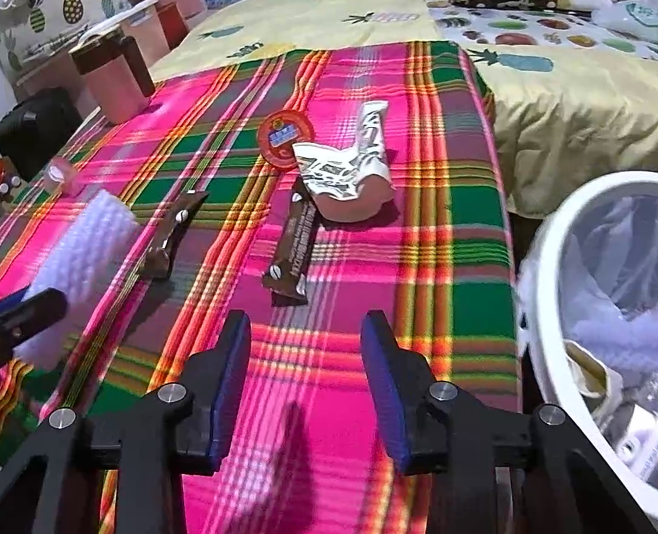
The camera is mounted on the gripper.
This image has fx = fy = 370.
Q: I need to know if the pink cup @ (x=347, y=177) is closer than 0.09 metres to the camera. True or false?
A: false
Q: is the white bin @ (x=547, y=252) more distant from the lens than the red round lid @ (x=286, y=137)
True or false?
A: false
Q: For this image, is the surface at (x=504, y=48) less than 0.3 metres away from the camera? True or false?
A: false
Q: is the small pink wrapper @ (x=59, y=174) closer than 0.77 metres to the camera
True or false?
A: true
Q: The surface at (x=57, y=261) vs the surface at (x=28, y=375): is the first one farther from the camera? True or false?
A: false
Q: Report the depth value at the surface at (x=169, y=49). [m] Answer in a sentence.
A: It's roughly 1.128 metres from the lens.
